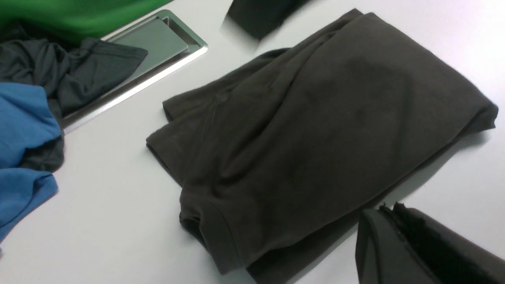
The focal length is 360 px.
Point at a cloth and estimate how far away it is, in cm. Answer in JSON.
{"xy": [290, 141], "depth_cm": 37.3}
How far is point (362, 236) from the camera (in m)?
0.113
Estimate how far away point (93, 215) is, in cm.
37.9
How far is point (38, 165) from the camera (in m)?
0.395
